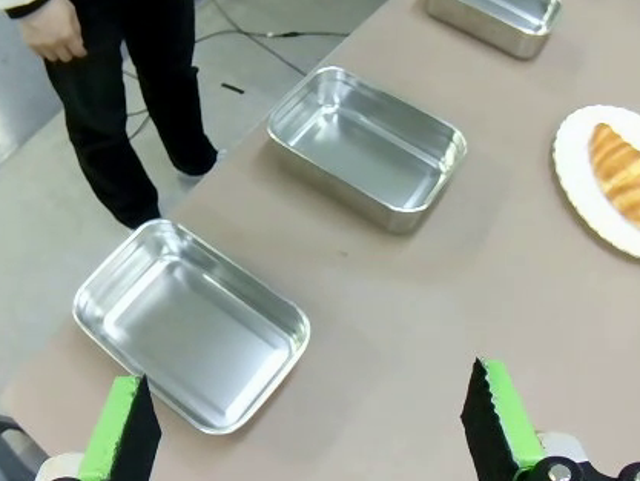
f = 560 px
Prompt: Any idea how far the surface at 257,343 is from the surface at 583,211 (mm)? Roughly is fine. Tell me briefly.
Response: Around 377 mm.

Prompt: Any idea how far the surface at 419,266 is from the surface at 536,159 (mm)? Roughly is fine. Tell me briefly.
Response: Around 212 mm.

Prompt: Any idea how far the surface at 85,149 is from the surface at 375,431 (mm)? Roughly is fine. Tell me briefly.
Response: Around 1002 mm.

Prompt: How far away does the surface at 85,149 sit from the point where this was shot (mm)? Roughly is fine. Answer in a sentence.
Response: Its depth is about 1183 mm.

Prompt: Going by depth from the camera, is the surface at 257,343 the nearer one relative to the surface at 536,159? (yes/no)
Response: yes

